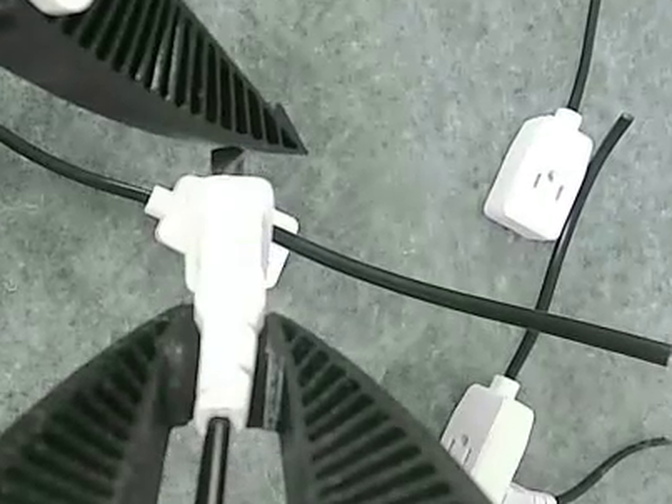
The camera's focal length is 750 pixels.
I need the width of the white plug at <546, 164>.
3.4 cm.
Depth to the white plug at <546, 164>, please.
32.3 cm.
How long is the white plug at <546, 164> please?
5.8 cm.
